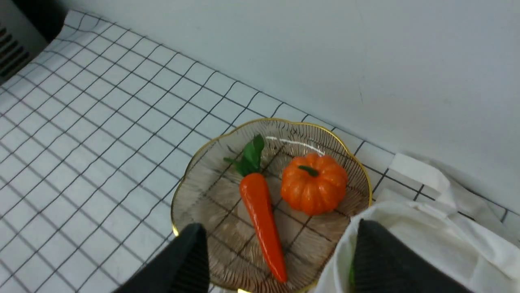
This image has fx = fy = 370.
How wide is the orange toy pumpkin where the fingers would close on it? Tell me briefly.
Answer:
The orange toy pumpkin: about 7.9 cm.
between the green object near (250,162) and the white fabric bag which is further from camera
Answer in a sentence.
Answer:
That would be the green object.
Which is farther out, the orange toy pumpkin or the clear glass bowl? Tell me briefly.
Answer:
The clear glass bowl.
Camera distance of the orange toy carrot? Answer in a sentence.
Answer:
It's roughly 47.3 cm from the lens.
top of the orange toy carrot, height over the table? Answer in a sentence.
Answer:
Its top is 4.1 cm up.
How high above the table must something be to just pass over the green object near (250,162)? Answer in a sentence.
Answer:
It reaches 4.0 cm.
